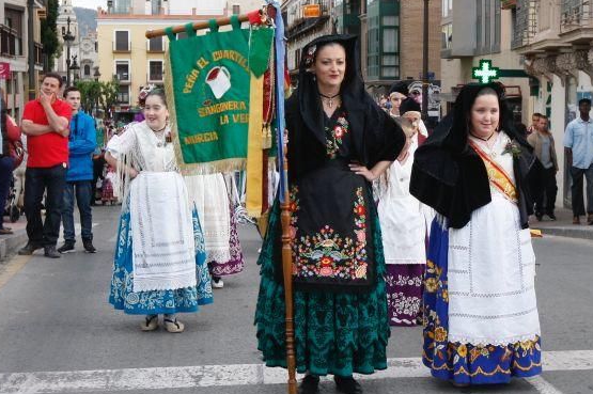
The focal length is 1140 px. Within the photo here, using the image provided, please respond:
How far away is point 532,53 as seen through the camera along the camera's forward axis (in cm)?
2701

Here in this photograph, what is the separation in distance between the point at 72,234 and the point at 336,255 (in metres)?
8.39

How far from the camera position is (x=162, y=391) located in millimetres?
6501

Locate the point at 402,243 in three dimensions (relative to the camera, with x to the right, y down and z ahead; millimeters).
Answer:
(860, 382, 9217)

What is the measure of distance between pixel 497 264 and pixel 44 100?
7771mm

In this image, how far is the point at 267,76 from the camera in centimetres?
656

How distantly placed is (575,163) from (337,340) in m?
13.7

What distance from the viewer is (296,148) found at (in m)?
6.27

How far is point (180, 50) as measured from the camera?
6877mm

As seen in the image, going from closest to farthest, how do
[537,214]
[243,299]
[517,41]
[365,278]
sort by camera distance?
[365,278] < [243,299] < [537,214] < [517,41]

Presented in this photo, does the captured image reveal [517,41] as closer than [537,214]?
No

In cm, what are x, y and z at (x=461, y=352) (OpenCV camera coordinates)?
(92, 87, 633)

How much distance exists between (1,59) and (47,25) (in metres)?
18.2

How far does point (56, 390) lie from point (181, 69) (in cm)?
201

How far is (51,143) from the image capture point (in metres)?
13.3

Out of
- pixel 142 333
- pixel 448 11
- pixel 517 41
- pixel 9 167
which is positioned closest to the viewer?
pixel 142 333

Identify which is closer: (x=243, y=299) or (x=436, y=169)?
(x=436, y=169)

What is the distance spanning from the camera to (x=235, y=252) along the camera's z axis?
1110cm

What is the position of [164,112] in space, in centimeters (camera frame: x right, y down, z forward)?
(-101, -65, 877)

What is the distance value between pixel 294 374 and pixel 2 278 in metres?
6.20

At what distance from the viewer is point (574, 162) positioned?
19.1 meters

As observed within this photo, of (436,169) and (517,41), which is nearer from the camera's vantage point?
(436,169)

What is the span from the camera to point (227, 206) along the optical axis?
36.6 ft
